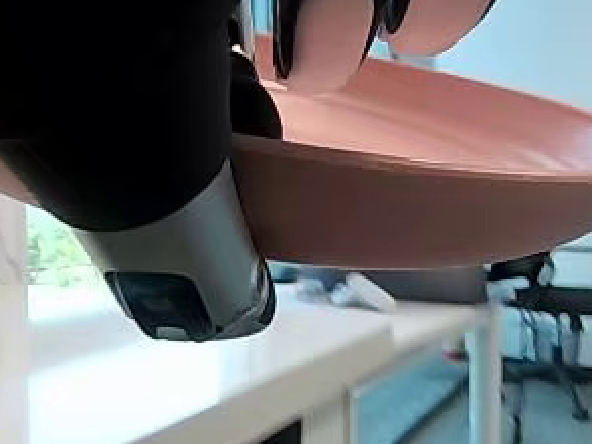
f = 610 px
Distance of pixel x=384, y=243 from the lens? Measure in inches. Pixel x=384, y=243 sits about 3.8 in away.
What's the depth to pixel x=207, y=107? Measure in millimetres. Roughly 64 mm.
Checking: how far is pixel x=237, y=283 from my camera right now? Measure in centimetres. Pixel x=237, y=283 sits about 9.0 cm away.
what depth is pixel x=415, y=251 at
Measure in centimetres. About 10.0 cm.
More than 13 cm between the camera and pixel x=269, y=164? No
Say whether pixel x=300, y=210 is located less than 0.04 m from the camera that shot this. No
